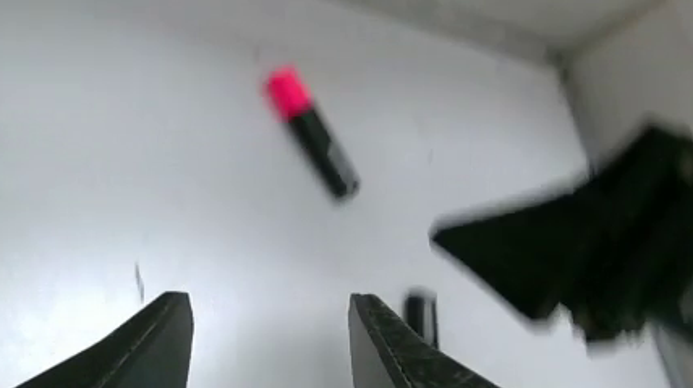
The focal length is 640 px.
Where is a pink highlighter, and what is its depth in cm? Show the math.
Pixel: (290, 96)
Endpoints: (275, 73), (348, 197)
Apparent span = sqrt((348 - 275)^2 + (197 - 73)^2) = 144 px
Real span ≈ 10.6 cm
Depth = focal length * real span / apparent span = 640 * 10.6 / 144 = 47.1 cm
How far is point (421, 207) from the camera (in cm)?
51.9
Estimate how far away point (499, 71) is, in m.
0.677
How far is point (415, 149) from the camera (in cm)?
54.3
